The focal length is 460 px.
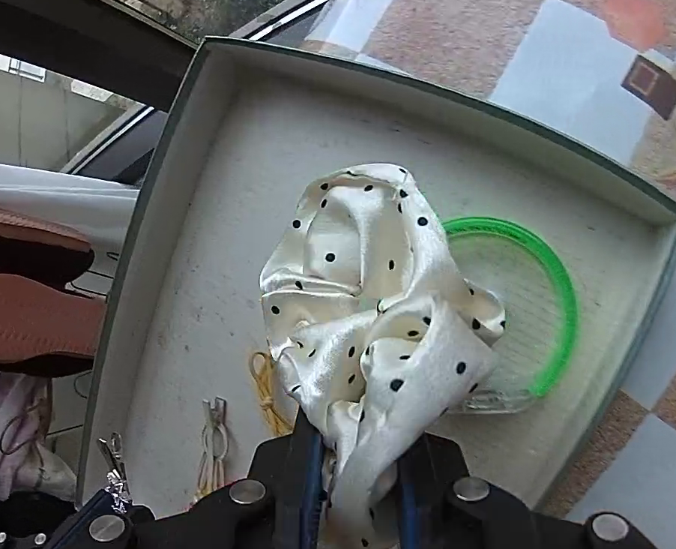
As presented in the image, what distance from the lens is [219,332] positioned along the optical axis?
224 millimetres

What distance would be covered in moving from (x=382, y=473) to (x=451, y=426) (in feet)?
0.334

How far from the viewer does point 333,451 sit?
96 mm

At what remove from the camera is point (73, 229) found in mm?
598

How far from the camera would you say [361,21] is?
0.647 feet

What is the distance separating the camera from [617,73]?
15.3 centimetres

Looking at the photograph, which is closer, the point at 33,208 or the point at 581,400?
the point at 581,400

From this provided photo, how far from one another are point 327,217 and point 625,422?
14.4cm

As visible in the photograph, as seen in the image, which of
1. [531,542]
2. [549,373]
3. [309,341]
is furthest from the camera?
[549,373]

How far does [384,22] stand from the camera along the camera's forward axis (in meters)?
0.193

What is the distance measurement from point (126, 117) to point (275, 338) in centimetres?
88.4

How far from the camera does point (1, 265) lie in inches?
17.68

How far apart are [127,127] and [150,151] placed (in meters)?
0.099

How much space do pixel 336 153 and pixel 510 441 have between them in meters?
0.144

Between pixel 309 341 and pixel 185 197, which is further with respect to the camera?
pixel 185 197

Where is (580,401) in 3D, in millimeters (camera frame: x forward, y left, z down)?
(158, -95, 50)

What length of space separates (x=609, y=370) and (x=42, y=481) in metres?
0.613

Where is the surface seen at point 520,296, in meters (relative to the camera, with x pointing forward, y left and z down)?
(0.169, -0.071, 0.008)

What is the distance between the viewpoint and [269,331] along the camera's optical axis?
4.88 inches

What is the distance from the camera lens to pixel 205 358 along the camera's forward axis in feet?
0.748

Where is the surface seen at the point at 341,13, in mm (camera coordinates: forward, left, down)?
(205, -1, -131)

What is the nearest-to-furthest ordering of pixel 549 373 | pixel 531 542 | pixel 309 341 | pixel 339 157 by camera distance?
1. pixel 531 542
2. pixel 309 341
3. pixel 549 373
4. pixel 339 157

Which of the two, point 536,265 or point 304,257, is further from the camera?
point 536,265
